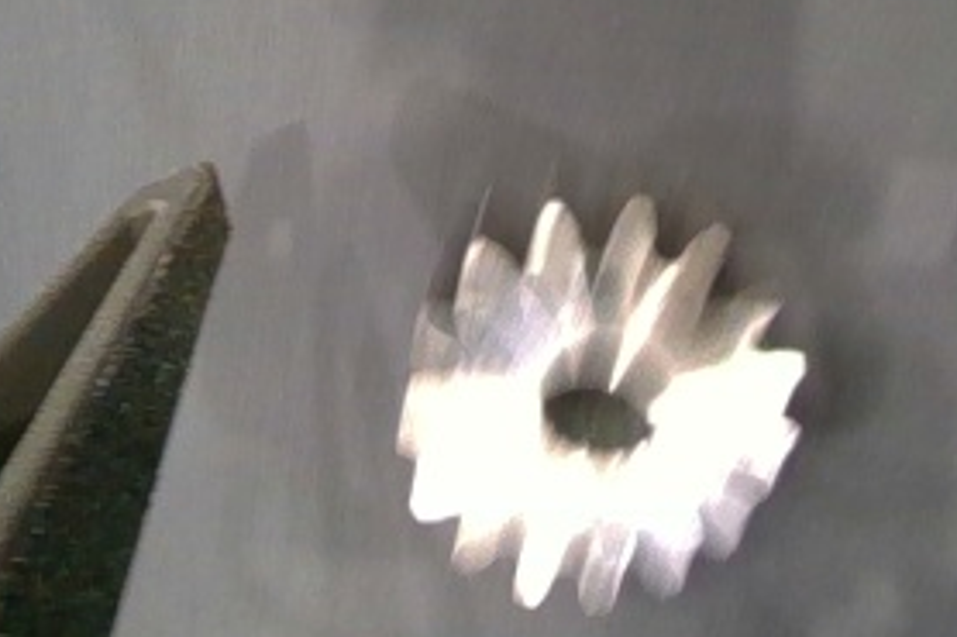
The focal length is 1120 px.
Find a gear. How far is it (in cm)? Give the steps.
Position in the image: (604, 332)
Edge pixels: (412, 383), (788, 422)
Apparent size = √((788 - 412)² + (422 - 383)²) = 378 px
Physical size ≈ 5.8 cm
Distance from the camera = focal length · physical size / apparent size = 1120 · 5.8 / 378 = 17.2 cm
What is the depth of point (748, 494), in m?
0.17
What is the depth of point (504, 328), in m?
0.17
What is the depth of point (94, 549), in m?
0.09
